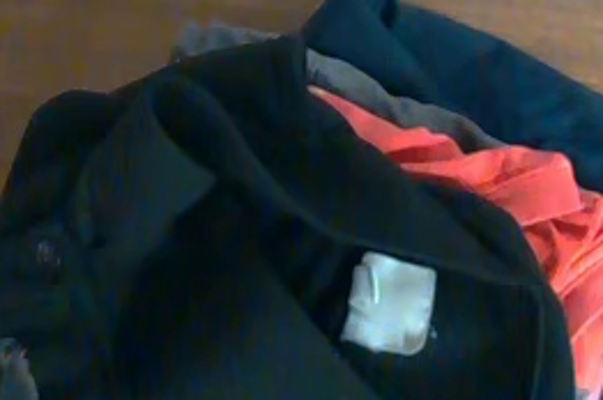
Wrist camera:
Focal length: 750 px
Can you see whether the dark cloth at pixel x=438, y=63 or the small white tag at pixel x=392, y=290 is farther from the camera?
Answer:
The dark cloth, it's more distant.
Measure the straight-line distance from the dark cloth at pixel x=438, y=63 to the small white tag at pixel x=392, y=290. Report lengths in cm.
Answer:
Best guess: 17.7 cm.
I'd like to know the width of the small white tag at pixel x=392, y=290. Report lengths in cm.
Answer:
Approximately 2.5 cm.
